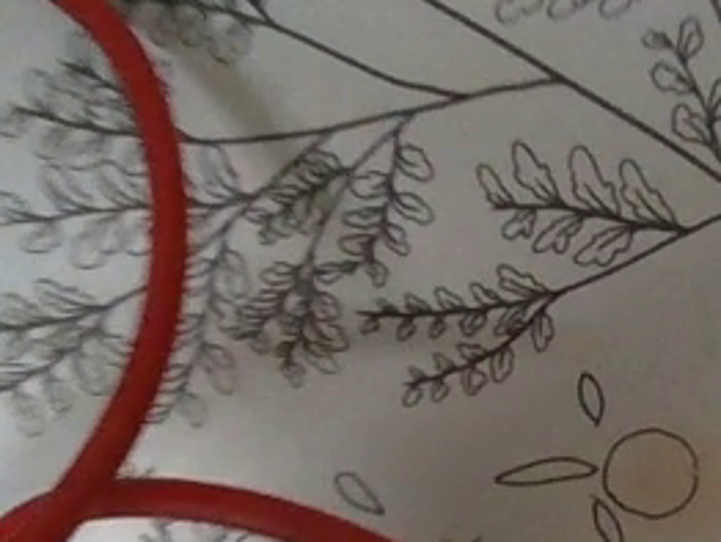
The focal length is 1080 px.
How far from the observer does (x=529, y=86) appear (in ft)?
0.310

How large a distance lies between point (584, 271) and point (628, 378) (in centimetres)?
1.1

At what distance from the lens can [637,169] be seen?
3.70 inches

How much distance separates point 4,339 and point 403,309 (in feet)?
0.123

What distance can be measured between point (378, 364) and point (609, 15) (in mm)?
37

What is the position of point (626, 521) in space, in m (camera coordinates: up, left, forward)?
(-0.024, -0.025, 0.098)

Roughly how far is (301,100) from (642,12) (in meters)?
0.030

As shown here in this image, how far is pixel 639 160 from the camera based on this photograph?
9.4cm

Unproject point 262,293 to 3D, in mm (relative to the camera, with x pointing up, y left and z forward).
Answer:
(-2, 9, 100)

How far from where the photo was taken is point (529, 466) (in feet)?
0.325

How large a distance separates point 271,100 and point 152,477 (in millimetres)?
37

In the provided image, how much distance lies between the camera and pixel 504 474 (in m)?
0.099

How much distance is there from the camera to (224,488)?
102 mm

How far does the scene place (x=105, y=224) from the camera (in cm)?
10.1

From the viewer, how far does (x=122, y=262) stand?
0.333 feet

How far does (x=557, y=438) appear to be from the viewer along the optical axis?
0.098 meters

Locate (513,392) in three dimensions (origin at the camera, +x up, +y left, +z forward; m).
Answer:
(-0.011, -0.014, 0.098)
